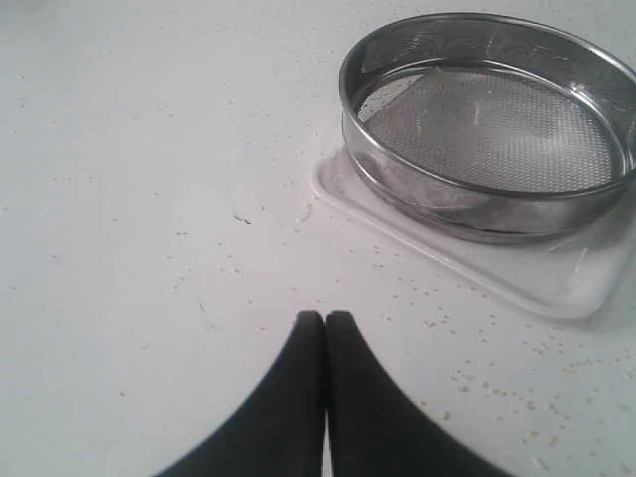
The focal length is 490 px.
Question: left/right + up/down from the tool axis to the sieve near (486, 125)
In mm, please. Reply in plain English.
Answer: Roughly 127 mm to the right and 6 mm up.

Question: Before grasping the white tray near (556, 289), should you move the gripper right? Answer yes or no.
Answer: Yes.

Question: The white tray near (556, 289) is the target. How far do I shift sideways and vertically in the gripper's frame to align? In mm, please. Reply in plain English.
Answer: The alignment correction needed for the white tray near (556, 289) in the gripper's own frame is 133 mm to the right and 63 mm down.

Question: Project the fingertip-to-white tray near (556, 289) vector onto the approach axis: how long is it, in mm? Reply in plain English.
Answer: 143 mm from the fingertips.

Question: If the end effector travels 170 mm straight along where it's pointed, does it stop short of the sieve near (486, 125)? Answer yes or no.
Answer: Yes.

